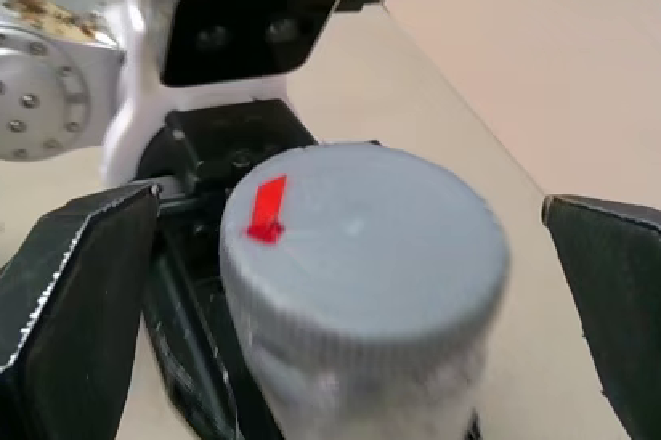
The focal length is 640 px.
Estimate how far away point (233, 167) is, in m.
0.16
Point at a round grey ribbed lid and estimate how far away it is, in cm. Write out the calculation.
Pixel: (385, 267)
Edges: (222, 246), (507, 263)
Size in the image = sqrt((507 - 222)**2 + (263 - 246)**2) = 286 px
Physical size ~ 4.5 cm
Depth = focal length * physical size / size in the image = 640 * 4.5 / 286 = 10.1 cm
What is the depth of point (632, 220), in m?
0.08
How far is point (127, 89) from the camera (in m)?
0.17
